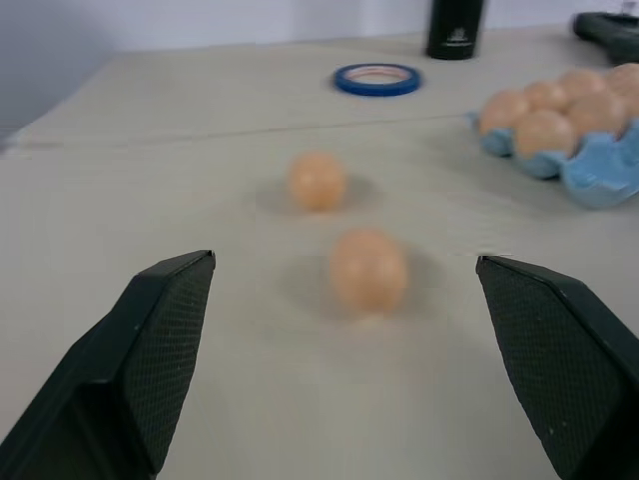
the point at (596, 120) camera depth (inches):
11
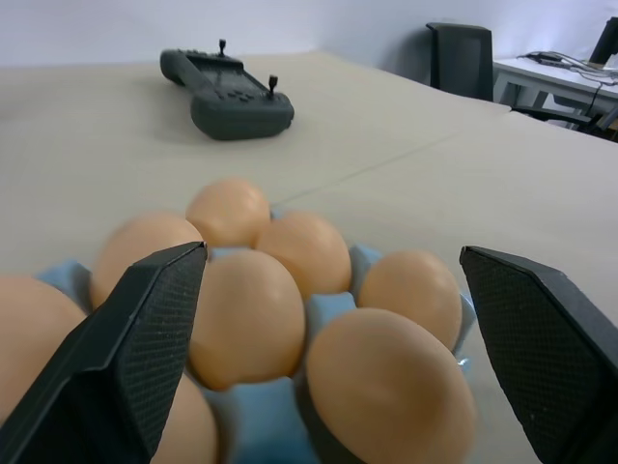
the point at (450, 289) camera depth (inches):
6
